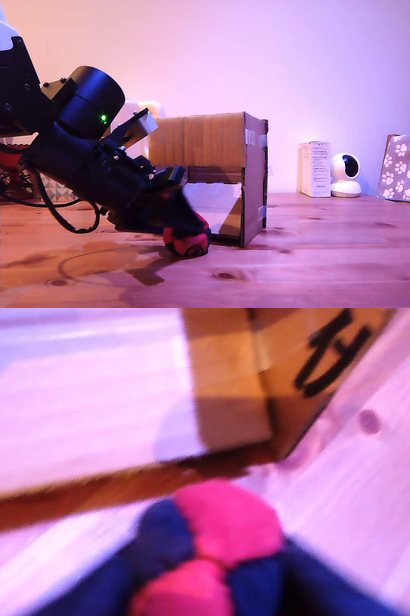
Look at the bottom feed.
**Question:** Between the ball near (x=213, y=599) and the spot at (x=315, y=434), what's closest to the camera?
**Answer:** Pretty sure it's the ball near (x=213, y=599).

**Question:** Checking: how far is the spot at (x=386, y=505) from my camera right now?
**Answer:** Around 18.9 cm.

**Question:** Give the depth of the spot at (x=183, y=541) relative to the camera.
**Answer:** The depth is 9.8 cm.

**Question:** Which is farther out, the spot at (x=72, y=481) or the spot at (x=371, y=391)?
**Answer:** That's the spot at (x=371, y=391).

